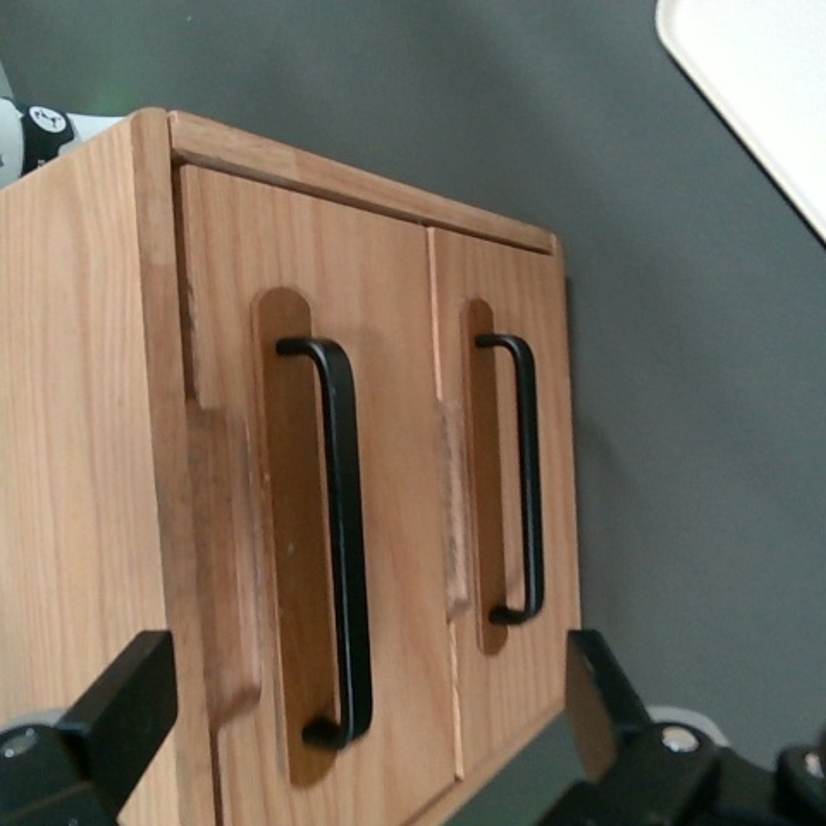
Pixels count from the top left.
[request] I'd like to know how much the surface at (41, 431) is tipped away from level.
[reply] Approximately 2 deg.
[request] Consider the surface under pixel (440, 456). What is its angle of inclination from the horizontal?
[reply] Approximately 90 deg.
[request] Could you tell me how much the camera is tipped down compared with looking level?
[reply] Approximately 52 deg.
